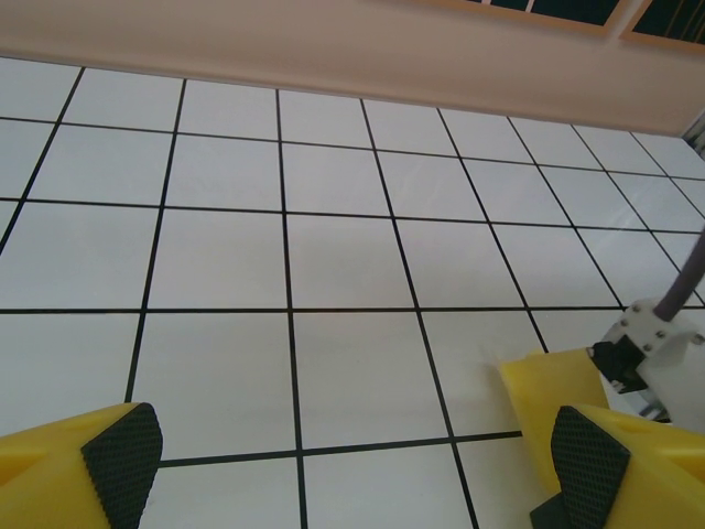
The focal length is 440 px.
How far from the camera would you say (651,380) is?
192 mm

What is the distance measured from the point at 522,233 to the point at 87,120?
16.77 inches

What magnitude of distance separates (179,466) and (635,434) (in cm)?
23.5

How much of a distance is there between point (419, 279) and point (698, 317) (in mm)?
274

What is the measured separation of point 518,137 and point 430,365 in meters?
0.360

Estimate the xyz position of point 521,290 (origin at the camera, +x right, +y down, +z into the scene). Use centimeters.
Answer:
(14.9, 2.0, 37.8)

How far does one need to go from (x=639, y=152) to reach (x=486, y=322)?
1.376 feet

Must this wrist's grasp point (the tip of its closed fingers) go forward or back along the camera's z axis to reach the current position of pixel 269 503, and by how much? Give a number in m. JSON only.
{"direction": "forward", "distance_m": 0.144}

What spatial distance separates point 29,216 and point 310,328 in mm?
226

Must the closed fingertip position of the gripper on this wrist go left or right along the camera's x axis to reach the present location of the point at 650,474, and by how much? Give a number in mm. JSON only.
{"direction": "right", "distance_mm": 43}

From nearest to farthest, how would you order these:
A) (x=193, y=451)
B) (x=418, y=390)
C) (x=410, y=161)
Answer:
(x=193, y=451) < (x=418, y=390) < (x=410, y=161)

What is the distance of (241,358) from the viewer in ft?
0.943

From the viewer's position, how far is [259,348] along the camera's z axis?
294 mm

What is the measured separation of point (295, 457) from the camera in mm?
256

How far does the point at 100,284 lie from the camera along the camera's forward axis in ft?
0.982

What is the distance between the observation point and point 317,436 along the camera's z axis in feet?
0.872

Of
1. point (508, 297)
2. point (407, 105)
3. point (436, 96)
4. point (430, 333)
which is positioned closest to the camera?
point (430, 333)

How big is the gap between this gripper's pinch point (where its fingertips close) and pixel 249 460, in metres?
0.184

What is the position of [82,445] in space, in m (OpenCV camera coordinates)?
(-0.044, 0.029, 0.071)

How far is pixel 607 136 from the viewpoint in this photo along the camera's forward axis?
59.6cm

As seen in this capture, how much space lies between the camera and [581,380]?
293mm

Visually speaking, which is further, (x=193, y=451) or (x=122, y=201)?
(x=122, y=201)

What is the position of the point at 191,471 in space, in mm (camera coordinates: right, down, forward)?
(-89, 113, 240)

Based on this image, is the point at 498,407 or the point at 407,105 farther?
the point at 407,105

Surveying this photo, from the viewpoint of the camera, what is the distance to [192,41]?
1.568ft

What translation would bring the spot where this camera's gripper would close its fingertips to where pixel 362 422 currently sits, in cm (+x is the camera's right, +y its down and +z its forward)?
(0.7, 6.5, 18.4)

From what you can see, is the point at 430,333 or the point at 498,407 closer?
the point at 498,407
